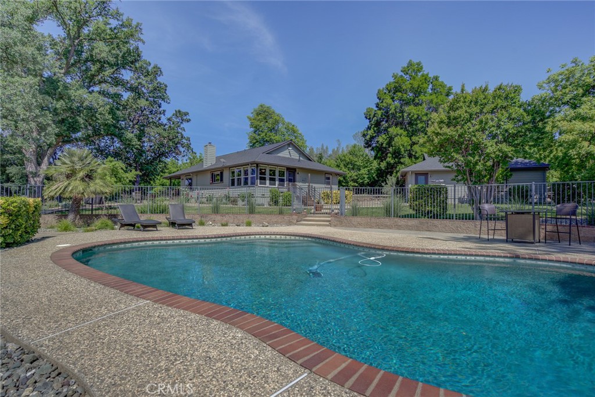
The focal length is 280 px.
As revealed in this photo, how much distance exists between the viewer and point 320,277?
5859 mm

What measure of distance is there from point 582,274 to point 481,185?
17.8 ft

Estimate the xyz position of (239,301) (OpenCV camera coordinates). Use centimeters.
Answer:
(-91, 163, 444)

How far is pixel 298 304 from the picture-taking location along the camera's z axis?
14.2ft

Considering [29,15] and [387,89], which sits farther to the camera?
[387,89]

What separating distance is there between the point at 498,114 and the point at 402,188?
5.95 meters

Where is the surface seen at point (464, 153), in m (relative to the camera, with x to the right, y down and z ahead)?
(7.78, -2.08, 13.10)

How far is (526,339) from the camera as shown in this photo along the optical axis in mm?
3324

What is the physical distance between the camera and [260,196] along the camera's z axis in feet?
56.6

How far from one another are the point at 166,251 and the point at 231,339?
6895 millimetres

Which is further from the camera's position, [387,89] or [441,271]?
[387,89]

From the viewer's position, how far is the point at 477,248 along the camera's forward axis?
7.84 metres

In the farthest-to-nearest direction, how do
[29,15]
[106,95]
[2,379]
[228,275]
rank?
1. [106,95]
2. [29,15]
3. [228,275]
4. [2,379]

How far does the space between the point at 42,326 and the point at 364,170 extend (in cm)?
3776

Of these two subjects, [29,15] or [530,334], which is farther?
[29,15]

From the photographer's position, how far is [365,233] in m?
11.6

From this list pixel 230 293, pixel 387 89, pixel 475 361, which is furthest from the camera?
pixel 387 89

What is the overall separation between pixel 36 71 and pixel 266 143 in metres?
28.9

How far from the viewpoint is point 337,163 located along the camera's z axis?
141 ft

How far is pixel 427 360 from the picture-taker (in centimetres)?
286

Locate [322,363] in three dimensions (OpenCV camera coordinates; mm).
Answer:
(193, 1287, 2193)

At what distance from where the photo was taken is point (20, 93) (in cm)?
1591

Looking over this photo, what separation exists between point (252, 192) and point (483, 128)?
12087mm
